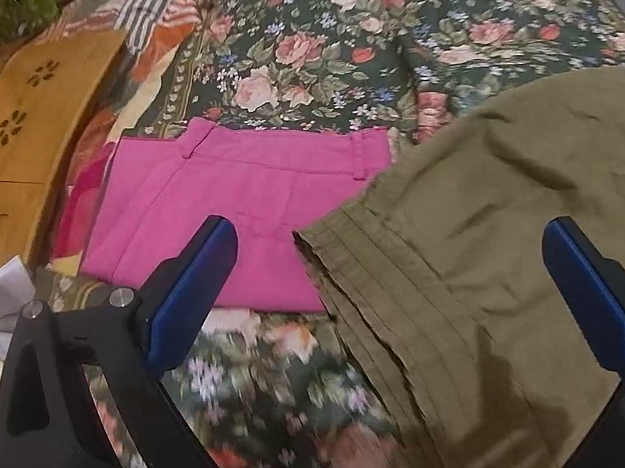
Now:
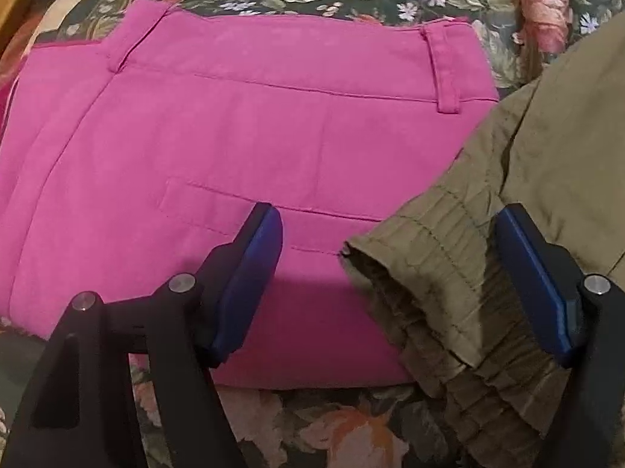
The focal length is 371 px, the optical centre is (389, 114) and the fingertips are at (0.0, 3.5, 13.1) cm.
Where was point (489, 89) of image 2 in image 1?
[383, 166]
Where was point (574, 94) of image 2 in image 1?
[421, 162]
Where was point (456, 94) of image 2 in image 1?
[363, 169]
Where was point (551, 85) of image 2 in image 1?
[404, 158]
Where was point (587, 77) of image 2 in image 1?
[432, 153]
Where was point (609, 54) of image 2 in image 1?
[452, 139]
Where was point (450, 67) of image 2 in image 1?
[361, 155]
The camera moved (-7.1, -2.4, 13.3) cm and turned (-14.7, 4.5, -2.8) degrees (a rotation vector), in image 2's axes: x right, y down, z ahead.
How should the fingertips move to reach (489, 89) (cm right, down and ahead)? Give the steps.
Same point in image 1: (383, 166)
Lens distortion: small
Corrected for the turn = (383, 166) rotated by (14.7, -4.5, 2.8) degrees = (353, 69)
Parallax in x = 353 - 489 = -136 px
Pixels from centre = 353 - 389 = -36 px
Depth = (focal length × move right - pixels from centre × move ahead) / parallax = (371 × (-7.1) - (-36) × 13.3) / (-136) = (-2634.1 - (-478.8)) / (-136) = -2155.3 / (-136) = 15.8 cm
Right of the camera = (x - centre x) × depth / focal length = (489 - 389) × 15.8 / 371 = 4.3 cm
Down from the camera = (y - centre y) × depth / focal length = (89 - 114) × 15.8 / 371 = -1.1 cm
From the fingertips = (right, down, depth) - fingertips = (4.3, -1.1, 15.8) - (0.0, 3.5, 13.1) = (4.3, -4.6, 2.7) cm
Between the fingers? no
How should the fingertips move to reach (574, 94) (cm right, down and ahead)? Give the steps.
Same point in image 1: (421, 162)
Lens distortion: too large to triangulate
Depth by eye ≈ 13.6 cm
Right of the camera ≈ 7.5 cm
Down from the camera ≈ -0.8 cm
From the fingertips = (right, down, depth) - fingertips = (7.5, -0.8, 13.6) - (0.0, 3.5, 13.1) = (7.5, -4.3, 0.5) cm
Between the fingers? no
